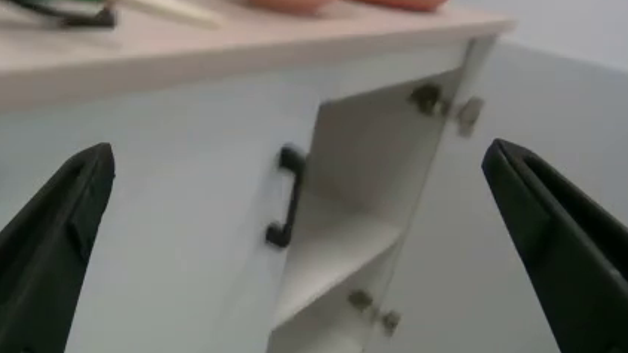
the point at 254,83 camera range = 36.7 centimetres
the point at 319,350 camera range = 93.9 centimetres
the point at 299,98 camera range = 42.4 centimetres
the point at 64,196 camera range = 10.0 centimetres
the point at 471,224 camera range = 81.2 centimetres
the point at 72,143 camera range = 26.1 centimetres
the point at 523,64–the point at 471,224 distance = 25.6 centimetres
